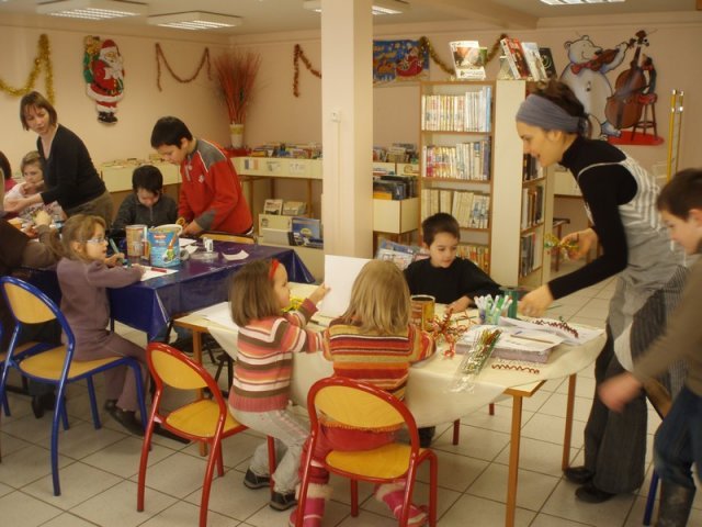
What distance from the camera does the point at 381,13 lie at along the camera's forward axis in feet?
25.8

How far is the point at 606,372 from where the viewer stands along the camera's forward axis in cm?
283

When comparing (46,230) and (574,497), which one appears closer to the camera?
(574,497)

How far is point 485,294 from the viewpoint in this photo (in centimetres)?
350

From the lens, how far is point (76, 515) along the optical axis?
9.65 feet

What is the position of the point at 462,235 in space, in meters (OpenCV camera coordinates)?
(0.93, -0.23, 6.18)

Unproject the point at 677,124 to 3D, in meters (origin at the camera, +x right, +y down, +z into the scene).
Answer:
(3.31, -1.41, 7.54)

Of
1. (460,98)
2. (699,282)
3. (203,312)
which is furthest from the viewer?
(460,98)

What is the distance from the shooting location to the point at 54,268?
12.2 ft

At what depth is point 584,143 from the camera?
2578mm

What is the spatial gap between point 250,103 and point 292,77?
77 centimetres

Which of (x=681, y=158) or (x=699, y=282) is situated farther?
(x=681, y=158)

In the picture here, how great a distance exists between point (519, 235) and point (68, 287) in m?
3.52

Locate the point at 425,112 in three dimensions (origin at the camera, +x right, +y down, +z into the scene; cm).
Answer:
(58, -119, 585)

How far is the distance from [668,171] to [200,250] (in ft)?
15.6

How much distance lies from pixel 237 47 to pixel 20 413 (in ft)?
23.9

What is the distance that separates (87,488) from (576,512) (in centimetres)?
202

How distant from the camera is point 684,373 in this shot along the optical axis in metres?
2.33

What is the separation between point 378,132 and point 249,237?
5.11m

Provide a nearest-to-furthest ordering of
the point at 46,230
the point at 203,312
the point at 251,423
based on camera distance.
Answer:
the point at 251,423
the point at 203,312
the point at 46,230

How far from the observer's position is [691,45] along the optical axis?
7621 mm

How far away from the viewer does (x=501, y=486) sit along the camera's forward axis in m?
3.12

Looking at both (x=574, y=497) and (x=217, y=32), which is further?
(x=217, y=32)
